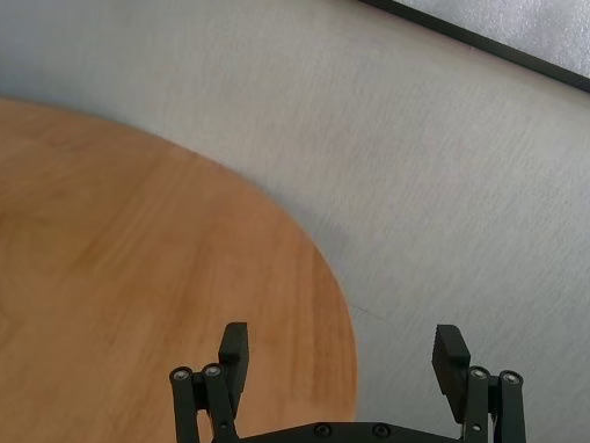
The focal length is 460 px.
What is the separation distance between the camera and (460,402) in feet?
0.442

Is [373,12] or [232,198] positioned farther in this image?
[232,198]

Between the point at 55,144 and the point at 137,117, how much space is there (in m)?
0.124

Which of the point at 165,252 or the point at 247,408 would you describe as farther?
the point at 165,252

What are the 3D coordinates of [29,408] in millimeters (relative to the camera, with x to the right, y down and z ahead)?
(-146, 103, 257)

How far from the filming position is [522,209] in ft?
1.662

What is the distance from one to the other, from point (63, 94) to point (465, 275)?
1.903 ft

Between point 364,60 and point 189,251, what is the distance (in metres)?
0.275

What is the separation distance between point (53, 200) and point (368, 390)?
49.5 centimetres

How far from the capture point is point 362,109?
1.691 feet

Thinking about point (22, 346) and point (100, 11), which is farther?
point (100, 11)

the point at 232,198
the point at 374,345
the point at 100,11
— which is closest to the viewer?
the point at 232,198

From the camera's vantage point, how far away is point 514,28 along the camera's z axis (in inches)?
16.46

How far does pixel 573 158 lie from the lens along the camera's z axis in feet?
1.539

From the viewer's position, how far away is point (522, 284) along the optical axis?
0.542m

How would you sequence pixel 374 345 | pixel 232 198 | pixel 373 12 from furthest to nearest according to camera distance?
pixel 374 345
pixel 232 198
pixel 373 12

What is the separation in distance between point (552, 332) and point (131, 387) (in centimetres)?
50.2

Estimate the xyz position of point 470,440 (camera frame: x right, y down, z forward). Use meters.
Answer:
(0.045, 0.057, 0.116)

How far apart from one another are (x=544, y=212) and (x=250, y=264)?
1.090 ft

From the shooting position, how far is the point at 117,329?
0.321m

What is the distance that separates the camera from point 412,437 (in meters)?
0.108

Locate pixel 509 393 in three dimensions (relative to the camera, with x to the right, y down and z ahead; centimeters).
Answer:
(6.2, 5.0, 13.0)

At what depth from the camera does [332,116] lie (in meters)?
0.529
